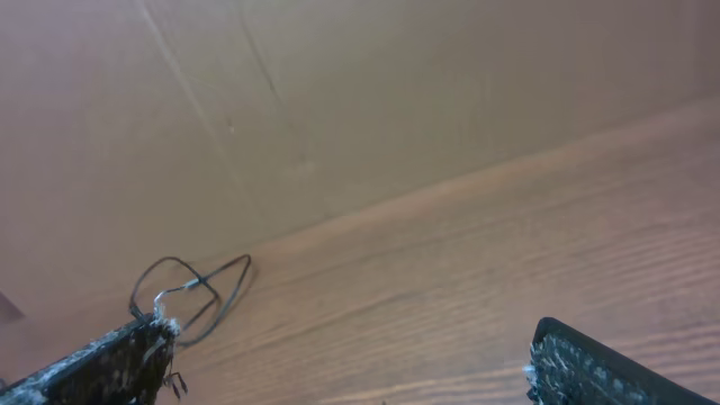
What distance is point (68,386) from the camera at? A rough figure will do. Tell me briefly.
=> Close to 61 millimetres.
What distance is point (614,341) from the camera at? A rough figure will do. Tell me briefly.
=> Close to 282 millimetres.
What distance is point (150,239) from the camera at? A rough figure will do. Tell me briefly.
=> Close to 742 millimetres.
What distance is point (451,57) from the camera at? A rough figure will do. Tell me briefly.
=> Close to 549 millimetres.
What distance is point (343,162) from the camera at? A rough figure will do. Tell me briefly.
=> Close to 637 millimetres.
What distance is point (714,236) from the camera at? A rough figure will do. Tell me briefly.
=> Close to 328 millimetres.
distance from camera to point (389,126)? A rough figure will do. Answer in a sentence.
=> I'd estimate 603 millimetres.
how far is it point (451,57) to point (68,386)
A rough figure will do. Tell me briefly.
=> 579 millimetres
